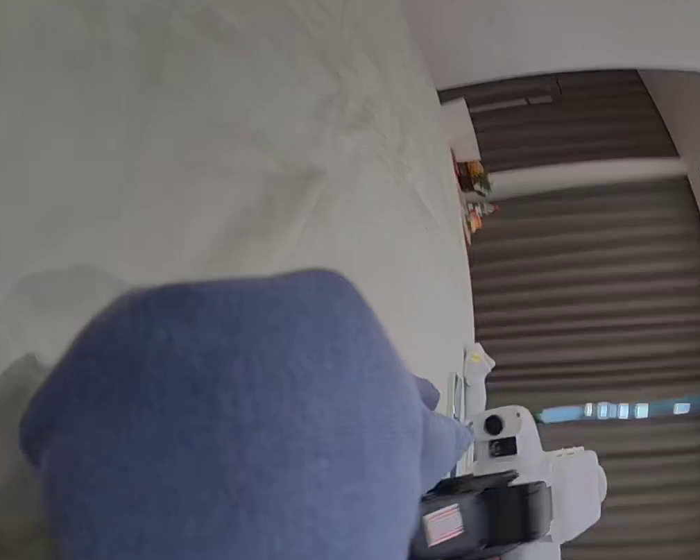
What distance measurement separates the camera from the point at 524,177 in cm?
306.3

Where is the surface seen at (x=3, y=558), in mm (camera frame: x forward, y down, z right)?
(46, 56, -74)

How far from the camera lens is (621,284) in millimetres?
2635

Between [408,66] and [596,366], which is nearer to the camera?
[408,66]

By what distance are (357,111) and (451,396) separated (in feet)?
1.44

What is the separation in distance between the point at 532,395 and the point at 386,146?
9.249 ft

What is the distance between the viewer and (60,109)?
8.3cm

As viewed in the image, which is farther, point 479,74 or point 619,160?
point 619,160

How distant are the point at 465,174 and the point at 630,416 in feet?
6.91

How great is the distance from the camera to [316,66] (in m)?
0.25

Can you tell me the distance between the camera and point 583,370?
8.486ft

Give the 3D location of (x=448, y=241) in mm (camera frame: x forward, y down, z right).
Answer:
(673, -69, 169)

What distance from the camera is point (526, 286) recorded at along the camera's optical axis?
2910mm

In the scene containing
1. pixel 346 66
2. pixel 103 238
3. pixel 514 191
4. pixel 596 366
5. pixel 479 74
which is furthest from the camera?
pixel 514 191

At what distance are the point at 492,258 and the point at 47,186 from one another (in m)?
3.23

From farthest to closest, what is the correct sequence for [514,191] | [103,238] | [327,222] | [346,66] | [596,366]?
[514,191], [596,366], [346,66], [327,222], [103,238]

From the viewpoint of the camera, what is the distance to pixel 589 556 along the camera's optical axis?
7.038 ft

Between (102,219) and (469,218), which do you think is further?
(469,218)

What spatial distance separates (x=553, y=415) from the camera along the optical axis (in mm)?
2580

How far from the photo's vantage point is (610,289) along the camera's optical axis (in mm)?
2658

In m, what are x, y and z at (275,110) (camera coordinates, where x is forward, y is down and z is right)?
(0.190, -0.087, -0.035)

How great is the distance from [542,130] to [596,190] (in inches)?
28.06

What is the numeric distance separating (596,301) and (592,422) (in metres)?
0.89
